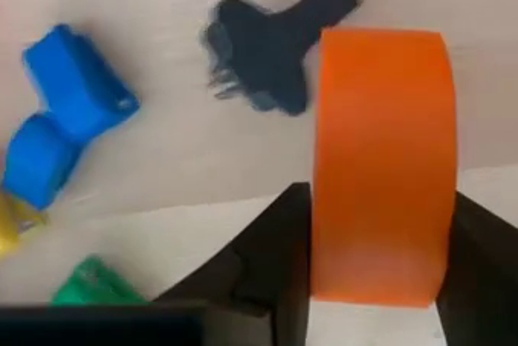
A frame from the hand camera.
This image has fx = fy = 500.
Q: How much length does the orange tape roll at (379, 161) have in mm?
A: 50
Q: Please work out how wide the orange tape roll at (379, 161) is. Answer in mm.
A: 23
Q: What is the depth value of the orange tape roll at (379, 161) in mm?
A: 81
